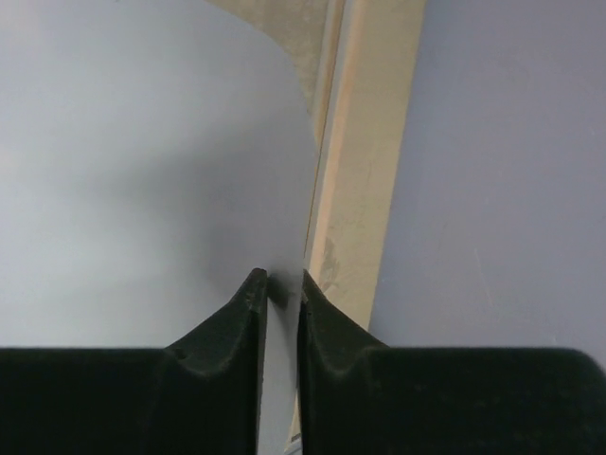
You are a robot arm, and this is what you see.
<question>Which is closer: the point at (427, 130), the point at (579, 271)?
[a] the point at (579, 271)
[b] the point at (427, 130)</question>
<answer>[a]</answer>
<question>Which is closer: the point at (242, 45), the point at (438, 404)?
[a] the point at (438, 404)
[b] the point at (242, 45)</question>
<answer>[a]</answer>
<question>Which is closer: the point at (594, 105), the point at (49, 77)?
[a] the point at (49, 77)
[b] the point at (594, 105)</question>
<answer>[a]</answer>
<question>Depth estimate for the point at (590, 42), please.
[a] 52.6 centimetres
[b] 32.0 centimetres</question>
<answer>[b]</answer>
